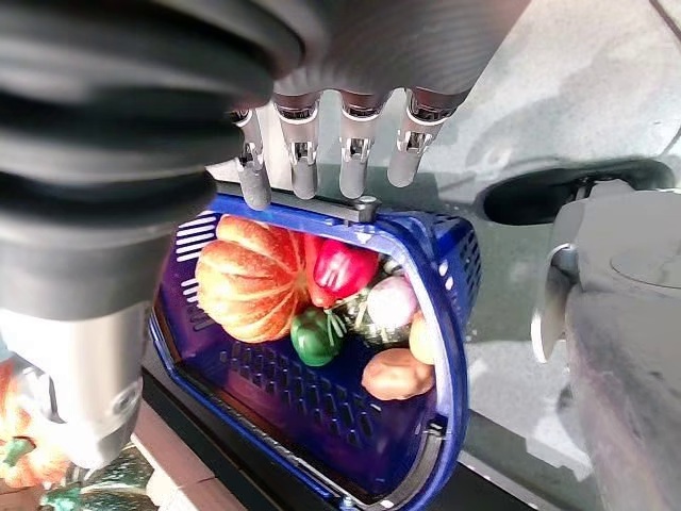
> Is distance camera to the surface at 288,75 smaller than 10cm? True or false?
true
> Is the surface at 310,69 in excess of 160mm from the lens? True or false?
false
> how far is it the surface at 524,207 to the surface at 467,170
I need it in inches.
Approximately 4.1in.
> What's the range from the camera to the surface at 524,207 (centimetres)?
Around 52.6cm.
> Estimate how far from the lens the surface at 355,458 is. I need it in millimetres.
411mm from the camera.
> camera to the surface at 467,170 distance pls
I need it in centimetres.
I'd estimate 56.0cm.
